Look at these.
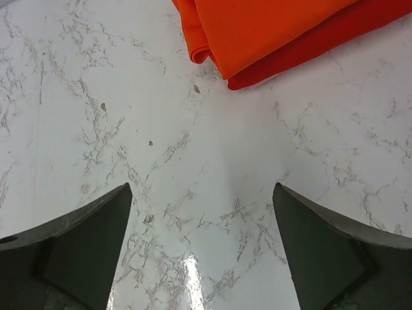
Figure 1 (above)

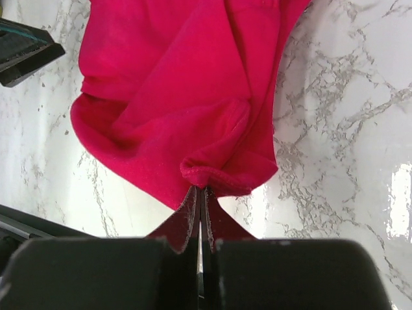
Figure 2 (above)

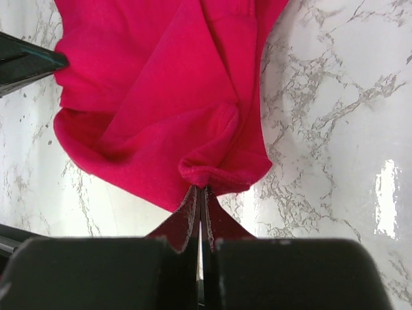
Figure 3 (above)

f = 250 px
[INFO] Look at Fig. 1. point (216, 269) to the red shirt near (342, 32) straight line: 229mm
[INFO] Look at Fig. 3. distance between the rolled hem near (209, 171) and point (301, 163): 85mm
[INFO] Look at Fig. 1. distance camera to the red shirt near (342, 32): 209mm
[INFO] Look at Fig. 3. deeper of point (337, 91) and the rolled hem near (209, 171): Point (337, 91)
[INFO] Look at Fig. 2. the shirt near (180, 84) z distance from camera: 212mm
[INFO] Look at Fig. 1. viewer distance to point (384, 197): 199mm
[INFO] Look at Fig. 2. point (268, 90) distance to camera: 189mm
